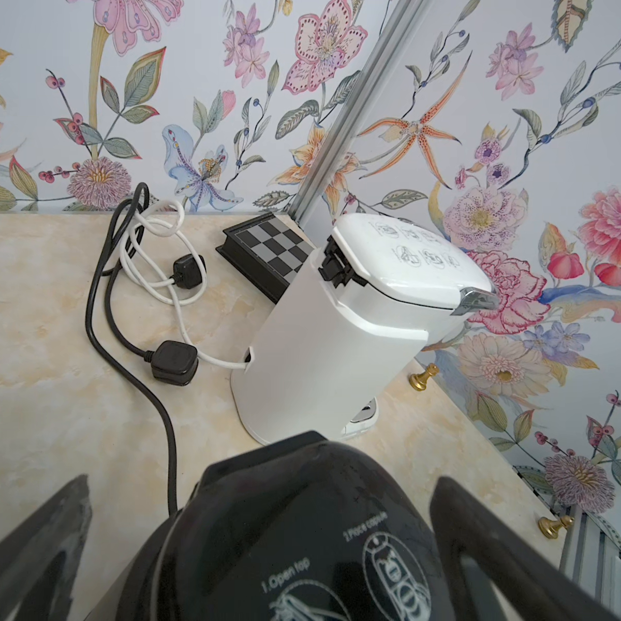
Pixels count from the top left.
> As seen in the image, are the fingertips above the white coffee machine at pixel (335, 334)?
no
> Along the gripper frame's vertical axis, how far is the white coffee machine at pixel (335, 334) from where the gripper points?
6.5 cm down
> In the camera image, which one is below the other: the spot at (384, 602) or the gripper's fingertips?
the spot at (384, 602)
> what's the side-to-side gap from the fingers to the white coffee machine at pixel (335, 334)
6.1 cm right
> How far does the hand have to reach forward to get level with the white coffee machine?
18.6 cm
